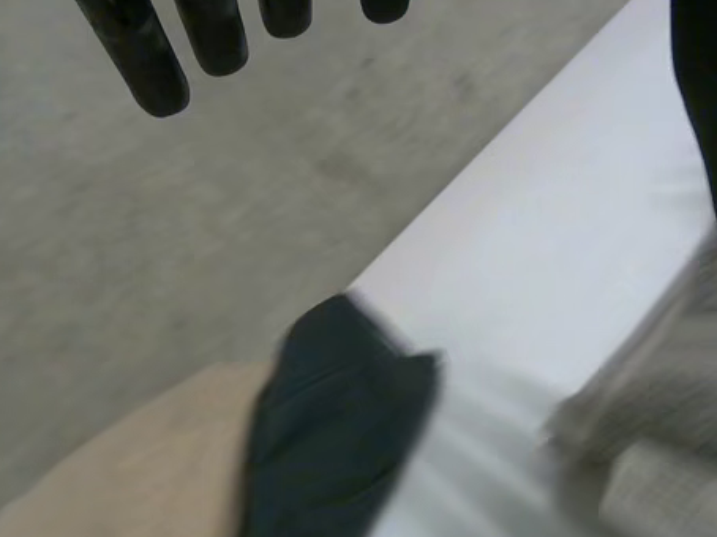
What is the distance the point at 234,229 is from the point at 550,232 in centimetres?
35.2

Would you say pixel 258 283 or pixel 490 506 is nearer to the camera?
pixel 490 506

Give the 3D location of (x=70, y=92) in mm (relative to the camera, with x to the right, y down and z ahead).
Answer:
(-276, -170, 603)

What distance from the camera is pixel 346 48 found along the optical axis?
2.228ft

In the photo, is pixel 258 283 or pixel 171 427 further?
pixel 258 283

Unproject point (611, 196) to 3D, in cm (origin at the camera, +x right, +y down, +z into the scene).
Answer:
(17.0, -4.8, 40.5)

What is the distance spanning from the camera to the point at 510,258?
44.6cm

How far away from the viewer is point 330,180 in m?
0.688

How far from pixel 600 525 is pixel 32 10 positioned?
24.91 inches

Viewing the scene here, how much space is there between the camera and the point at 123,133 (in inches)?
24.44

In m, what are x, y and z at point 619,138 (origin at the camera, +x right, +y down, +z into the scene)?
(0.204, -0.102, 0.467)

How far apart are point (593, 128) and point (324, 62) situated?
0.996ft

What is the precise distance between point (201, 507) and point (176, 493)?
0.091 ft

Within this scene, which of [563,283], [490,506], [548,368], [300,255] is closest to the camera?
[490,506]

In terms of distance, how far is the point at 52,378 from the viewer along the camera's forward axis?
2.044 ft

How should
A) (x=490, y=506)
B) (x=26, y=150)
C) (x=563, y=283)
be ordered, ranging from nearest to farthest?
(x=490, y=506)
(x=563, y=283)
(x=26, y=150)

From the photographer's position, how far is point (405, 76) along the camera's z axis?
0.702 m

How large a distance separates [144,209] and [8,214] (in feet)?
0.391

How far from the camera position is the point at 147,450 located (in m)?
0.393

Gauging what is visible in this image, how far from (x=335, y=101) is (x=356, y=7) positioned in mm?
109

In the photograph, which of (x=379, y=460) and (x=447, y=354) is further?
(x=447, y=354)

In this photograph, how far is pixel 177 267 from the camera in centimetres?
64.8

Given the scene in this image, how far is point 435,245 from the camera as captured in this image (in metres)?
0.588
